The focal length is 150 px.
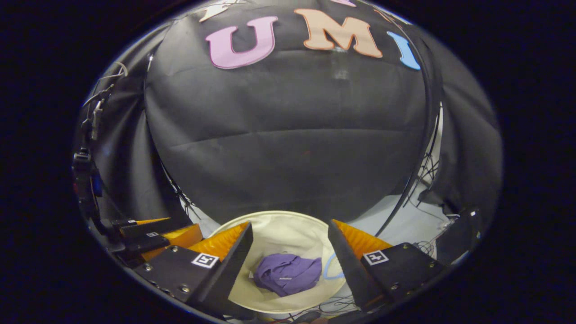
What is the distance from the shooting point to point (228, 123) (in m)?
0.455

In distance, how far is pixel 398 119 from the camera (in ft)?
1.514

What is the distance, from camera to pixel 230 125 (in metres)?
0.458

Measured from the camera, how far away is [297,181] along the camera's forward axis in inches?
23.00

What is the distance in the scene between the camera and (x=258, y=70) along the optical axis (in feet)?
1.245

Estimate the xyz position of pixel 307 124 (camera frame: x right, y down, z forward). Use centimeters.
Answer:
(6.4, -16.1, 47.4)

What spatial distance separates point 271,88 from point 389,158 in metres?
0.612

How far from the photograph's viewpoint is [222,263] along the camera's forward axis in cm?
6.3

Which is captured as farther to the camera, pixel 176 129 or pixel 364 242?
pixel 176 129

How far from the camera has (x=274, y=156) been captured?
523 mm

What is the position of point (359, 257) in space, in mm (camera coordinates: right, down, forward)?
(45, 67, 66)

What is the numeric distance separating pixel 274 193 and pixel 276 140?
261 millimetres

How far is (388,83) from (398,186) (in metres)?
0.797

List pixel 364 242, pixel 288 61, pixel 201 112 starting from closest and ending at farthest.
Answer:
pixel 364 242 → pixel 288 61 → pixel 201 112

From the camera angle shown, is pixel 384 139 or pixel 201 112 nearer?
pixel 201 112

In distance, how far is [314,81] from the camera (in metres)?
0.405

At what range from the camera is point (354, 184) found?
62.8 cm

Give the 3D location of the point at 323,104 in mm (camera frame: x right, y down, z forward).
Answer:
(119, -238, 442)

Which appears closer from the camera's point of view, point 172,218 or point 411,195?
point 172,218

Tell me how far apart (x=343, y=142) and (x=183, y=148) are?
63.8 cm

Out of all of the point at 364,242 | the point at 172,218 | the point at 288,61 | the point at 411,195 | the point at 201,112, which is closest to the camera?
the point at 364,242

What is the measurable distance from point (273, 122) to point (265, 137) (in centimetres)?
6.5

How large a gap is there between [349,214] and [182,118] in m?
1.009
